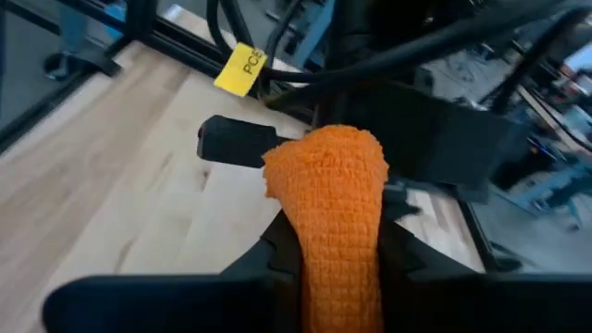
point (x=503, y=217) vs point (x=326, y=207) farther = Point (x=503, y=217)
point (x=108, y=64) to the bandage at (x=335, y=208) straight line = 46 centimeters
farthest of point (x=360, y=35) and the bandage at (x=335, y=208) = Point (x=360, y=35)
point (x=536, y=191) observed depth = 283 centimeters
